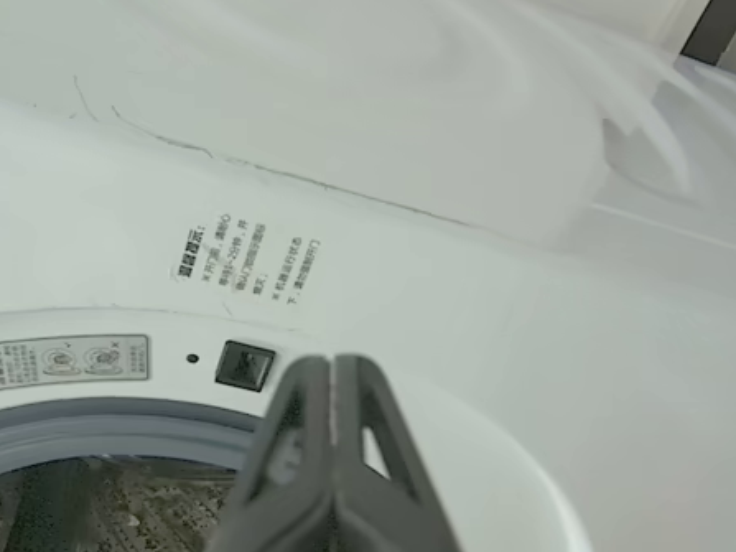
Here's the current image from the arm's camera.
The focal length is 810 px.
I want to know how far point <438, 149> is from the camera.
14.1 inches.

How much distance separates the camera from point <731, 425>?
14.5 inches.

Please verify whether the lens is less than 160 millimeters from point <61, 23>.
No.

